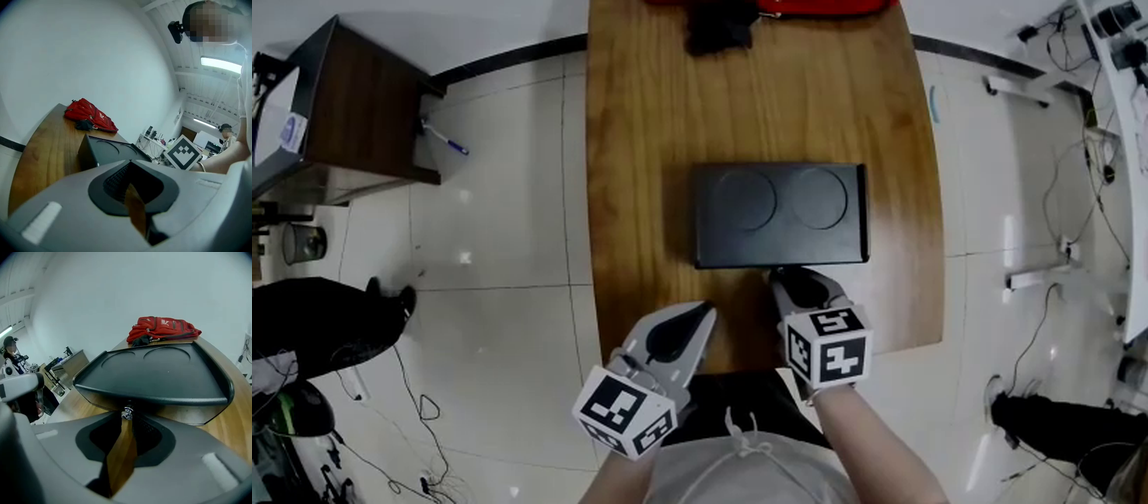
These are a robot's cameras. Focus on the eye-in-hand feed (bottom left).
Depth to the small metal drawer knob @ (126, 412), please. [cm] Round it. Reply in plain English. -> Maybe 10 cm.
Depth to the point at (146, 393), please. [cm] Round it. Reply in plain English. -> Maybe 9 cm.
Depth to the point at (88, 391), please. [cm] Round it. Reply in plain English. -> Maybe 13 cm.
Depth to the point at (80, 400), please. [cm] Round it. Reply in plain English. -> Maybe 21 cm.
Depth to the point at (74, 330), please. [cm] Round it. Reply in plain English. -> Maybe 95 cm.
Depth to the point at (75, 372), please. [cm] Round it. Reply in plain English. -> Maybe 110 cm.
